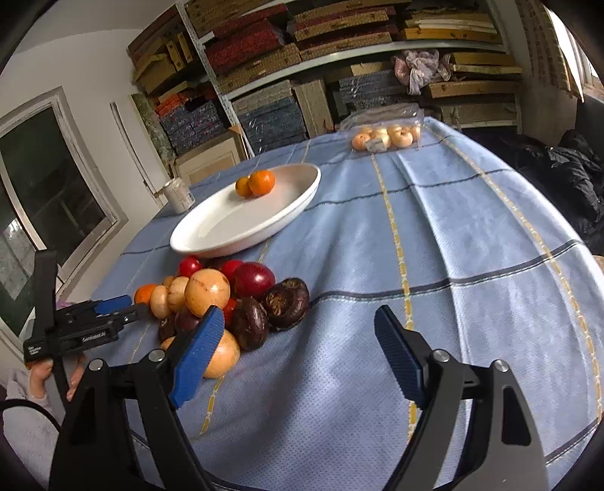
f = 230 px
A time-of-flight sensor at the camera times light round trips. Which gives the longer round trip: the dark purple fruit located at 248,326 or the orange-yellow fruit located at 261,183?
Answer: the orange-yellow fruit
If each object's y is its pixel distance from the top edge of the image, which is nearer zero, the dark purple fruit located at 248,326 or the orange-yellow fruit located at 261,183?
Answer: the orange-yellow fruit
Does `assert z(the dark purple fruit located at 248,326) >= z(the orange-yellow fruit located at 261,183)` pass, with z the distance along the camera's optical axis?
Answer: no
